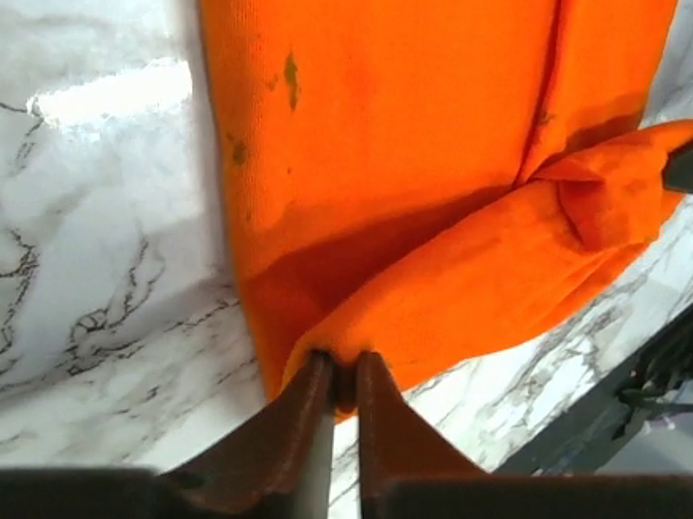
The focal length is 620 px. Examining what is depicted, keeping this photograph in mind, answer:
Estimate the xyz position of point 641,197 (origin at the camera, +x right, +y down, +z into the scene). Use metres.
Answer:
(0.108, -0.023, 0.224)

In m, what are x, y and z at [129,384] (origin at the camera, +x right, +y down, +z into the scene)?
(-0.054, 0.031, 0.156)

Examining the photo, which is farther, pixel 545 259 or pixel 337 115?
pixel 545 259

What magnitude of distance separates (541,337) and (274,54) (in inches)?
8.91

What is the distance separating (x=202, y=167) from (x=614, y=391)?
15.46 inches

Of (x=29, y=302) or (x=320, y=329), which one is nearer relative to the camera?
(x=29, y=302)

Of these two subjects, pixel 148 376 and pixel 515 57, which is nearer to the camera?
pixel 148 376

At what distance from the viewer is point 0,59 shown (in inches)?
4.31

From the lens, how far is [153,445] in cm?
16.9

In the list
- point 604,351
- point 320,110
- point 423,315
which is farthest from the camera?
point 604,351

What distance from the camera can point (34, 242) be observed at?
12.6cm

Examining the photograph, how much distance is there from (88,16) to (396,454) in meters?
0.09

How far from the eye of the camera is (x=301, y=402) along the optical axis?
0.11m

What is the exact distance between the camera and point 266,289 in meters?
0.16

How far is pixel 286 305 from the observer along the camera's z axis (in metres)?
0.17

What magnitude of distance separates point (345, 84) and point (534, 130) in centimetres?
8.6

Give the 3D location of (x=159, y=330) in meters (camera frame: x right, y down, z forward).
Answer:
(-0.046, 0.018, 0.154)

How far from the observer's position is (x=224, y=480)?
7.5 cm

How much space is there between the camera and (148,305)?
0.15 metres

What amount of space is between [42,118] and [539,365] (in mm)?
275

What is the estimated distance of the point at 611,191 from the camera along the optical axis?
214mm

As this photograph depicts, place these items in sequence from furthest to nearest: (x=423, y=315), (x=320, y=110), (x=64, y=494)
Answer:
1. (x=423, y=315)
2. (x=320, y=110)
3. (x=64, y=494)

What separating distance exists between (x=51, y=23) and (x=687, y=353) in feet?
1.68
